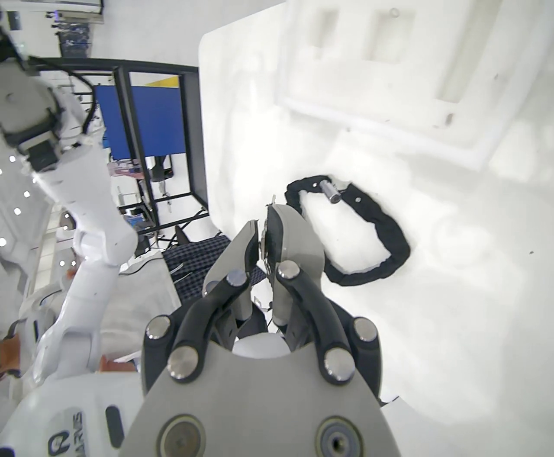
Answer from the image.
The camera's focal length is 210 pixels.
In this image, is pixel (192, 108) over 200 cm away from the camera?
no
